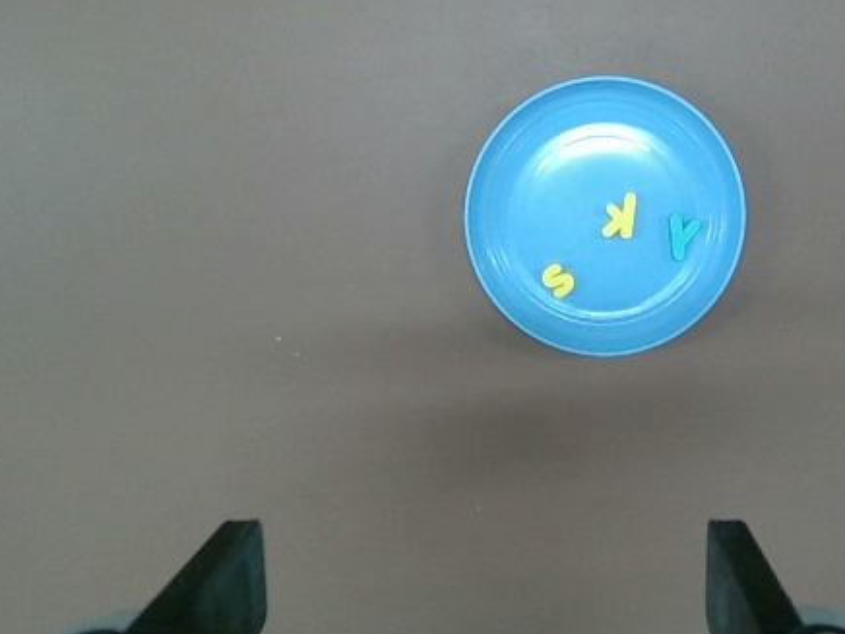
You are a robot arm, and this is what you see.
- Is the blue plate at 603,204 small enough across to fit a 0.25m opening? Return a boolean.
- True
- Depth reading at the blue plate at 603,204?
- It's 0.544m away.
